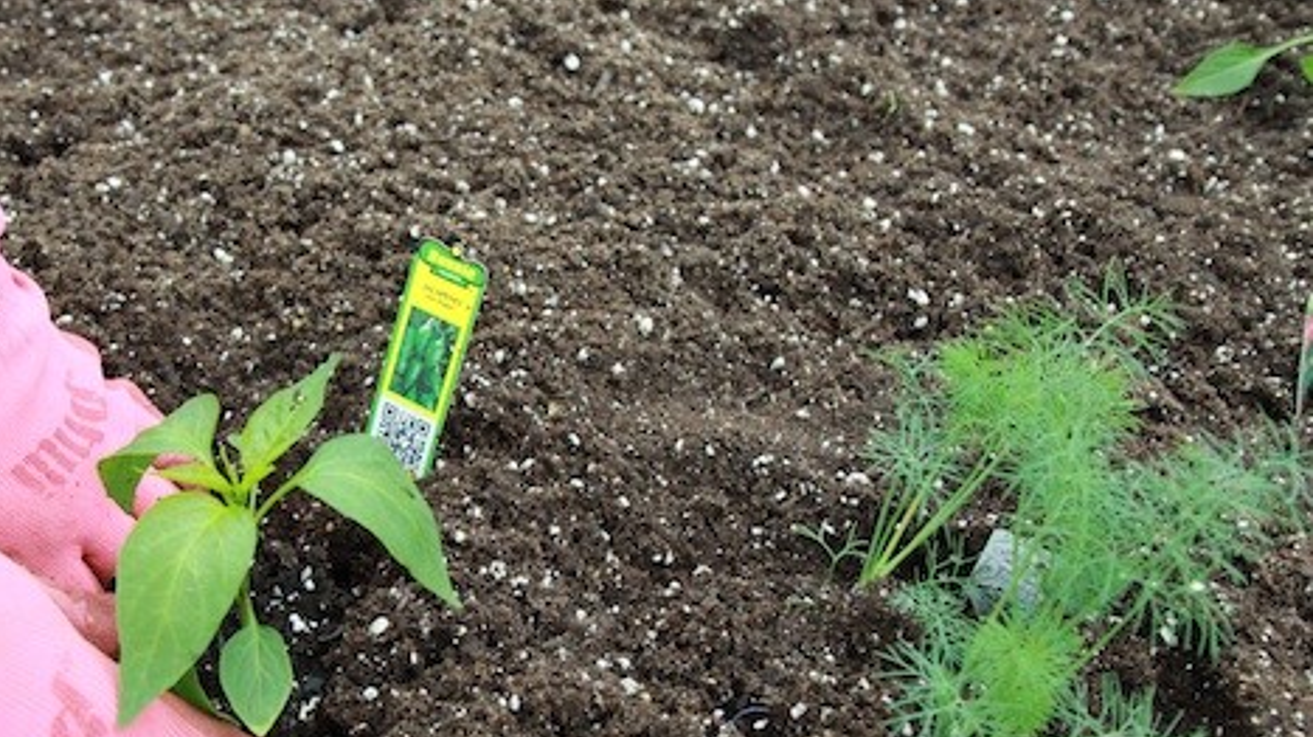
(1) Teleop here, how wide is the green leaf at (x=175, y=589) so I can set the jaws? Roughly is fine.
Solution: 3 cm.
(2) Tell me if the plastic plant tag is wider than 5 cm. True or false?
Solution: False.
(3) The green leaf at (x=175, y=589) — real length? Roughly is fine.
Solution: 7 cm.
